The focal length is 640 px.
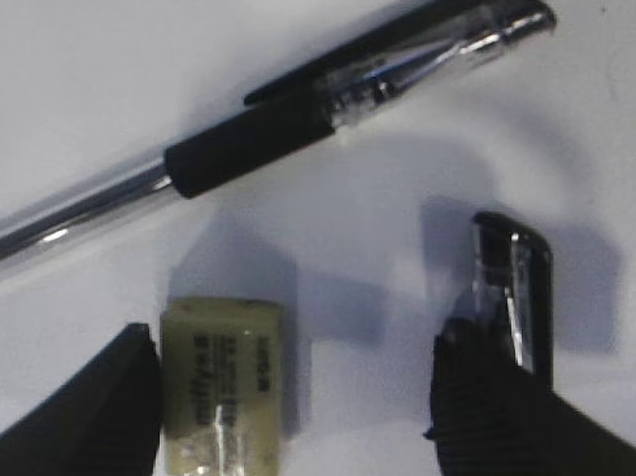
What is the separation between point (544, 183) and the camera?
0.375 ft

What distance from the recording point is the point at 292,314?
4.95 inches

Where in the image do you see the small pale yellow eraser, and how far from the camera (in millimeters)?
[226,391], 118 millimeters

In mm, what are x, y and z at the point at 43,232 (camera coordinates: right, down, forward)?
(-54, -1, 123)

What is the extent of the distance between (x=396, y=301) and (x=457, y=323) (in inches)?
0.49

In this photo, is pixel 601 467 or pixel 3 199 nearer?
pixel 601 467

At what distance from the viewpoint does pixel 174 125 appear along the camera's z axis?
4.63 inches

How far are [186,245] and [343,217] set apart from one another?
0.103 ft

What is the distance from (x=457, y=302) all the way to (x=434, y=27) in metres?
0.050

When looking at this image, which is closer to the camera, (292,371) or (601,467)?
(601,467)

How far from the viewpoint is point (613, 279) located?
4.63 inches

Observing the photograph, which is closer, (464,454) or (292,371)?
(464,454)

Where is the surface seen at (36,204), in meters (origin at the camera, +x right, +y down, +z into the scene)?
(-0.055, -0.007, 0.124)

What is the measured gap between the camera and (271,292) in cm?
12.5

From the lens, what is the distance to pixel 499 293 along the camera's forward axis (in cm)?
11.7

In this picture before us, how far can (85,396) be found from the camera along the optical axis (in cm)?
9.0

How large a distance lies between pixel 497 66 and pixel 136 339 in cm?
7.7

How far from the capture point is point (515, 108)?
11.1 centimetres
